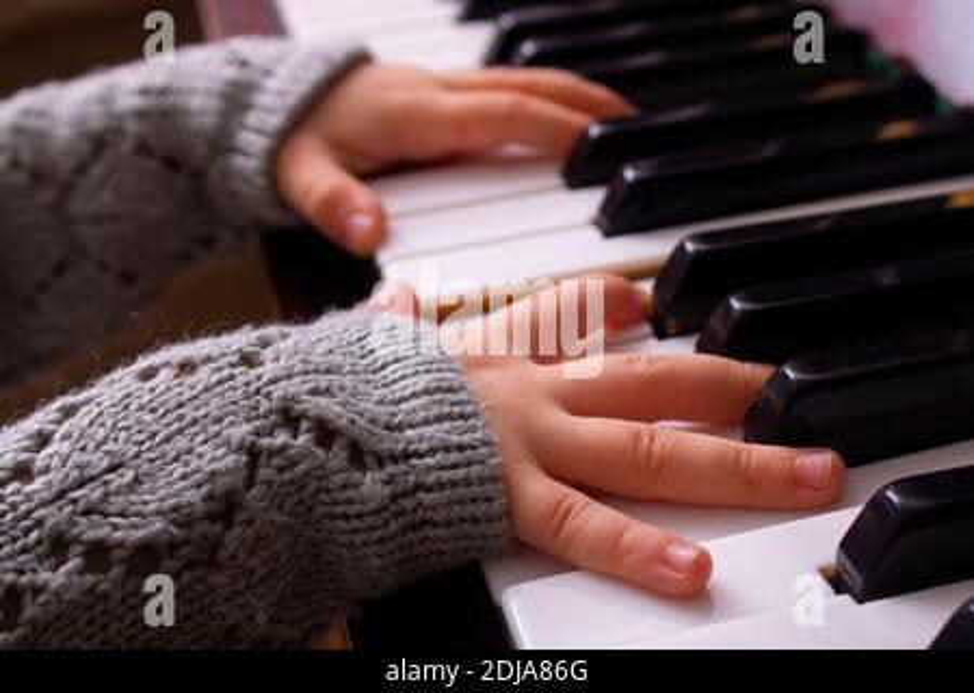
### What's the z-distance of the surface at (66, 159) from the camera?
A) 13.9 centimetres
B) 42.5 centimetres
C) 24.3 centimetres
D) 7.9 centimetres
B) 42.5 centimetres

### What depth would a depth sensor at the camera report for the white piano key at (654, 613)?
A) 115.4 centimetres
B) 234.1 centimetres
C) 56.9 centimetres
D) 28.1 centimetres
D) 28.1 centimetres

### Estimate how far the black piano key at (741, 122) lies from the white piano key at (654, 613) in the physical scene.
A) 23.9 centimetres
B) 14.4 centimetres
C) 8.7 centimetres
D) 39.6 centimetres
B) 14.4 centimetres

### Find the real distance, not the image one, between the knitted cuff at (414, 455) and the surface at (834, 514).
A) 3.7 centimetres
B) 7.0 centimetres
B) 7.0 centimetres

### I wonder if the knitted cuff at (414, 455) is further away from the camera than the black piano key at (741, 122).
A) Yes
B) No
B) No

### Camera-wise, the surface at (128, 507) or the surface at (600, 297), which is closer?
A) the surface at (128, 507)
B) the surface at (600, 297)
A) the surface at (128, 507)

